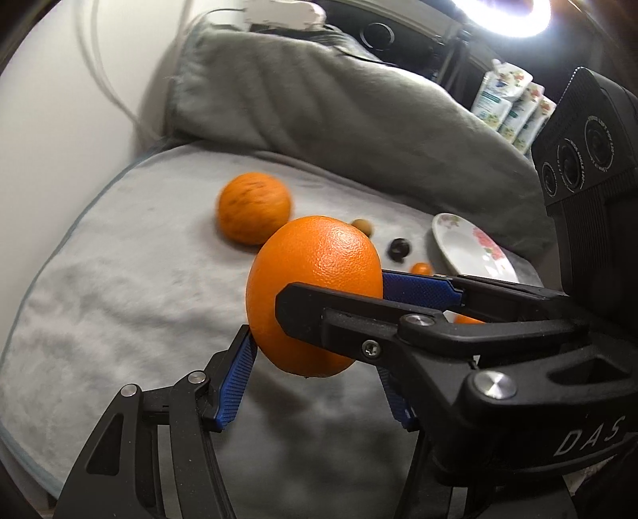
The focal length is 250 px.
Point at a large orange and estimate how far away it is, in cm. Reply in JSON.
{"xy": [253, 204], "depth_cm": 19.7}
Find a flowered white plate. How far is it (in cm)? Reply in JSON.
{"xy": [468, 249], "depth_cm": 34.1}
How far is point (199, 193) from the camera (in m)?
0.25
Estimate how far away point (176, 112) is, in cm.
24.4
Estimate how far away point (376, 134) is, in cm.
30.2
